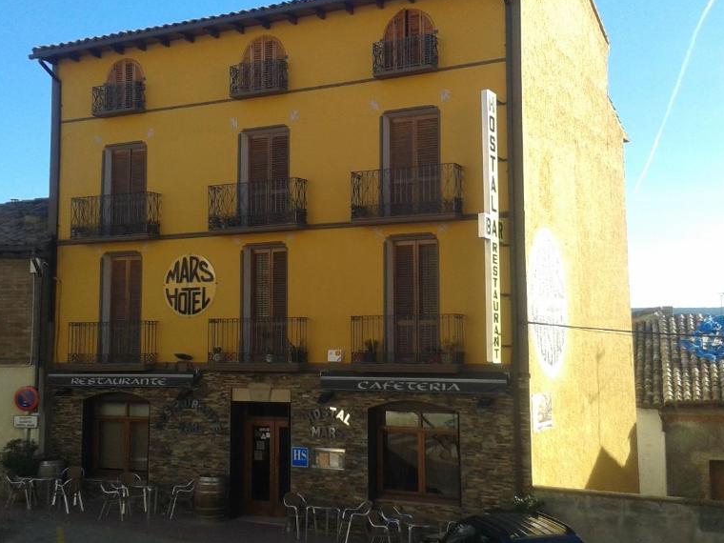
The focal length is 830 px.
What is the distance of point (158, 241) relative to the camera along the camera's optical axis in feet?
64.8

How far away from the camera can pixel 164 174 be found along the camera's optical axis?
19.9 m

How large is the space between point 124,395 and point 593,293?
12008 mm

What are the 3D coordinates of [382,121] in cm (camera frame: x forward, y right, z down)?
(1775, 44, -322)

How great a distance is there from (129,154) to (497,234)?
9882mm

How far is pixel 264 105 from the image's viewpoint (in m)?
19.0

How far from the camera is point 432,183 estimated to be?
56.0 ft

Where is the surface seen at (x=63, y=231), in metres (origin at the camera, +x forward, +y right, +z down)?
(20.77, -7.55, -1.00)

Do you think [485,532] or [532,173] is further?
[532,173]

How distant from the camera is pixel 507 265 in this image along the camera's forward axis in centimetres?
1643

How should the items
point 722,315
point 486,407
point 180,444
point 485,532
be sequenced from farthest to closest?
1. point 722,315
2. point 180,444
3. point 486,407
4. point 485,532

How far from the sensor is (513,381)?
15995 millimetres

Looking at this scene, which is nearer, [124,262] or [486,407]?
[486,407]

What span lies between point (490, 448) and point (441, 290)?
327 cm

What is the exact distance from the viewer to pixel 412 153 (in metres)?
17.5

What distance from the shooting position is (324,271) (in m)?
18.0

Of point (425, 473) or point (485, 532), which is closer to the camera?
point (485, 532)

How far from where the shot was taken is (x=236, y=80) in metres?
19.1

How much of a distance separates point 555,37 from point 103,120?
11.2 metres

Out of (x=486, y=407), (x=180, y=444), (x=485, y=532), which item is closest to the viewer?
(x=485, y=532)

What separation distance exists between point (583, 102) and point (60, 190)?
44.2ft

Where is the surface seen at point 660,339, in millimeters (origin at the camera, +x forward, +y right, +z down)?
(24825, 8886, 2025)

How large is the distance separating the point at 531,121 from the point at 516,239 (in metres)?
2.65
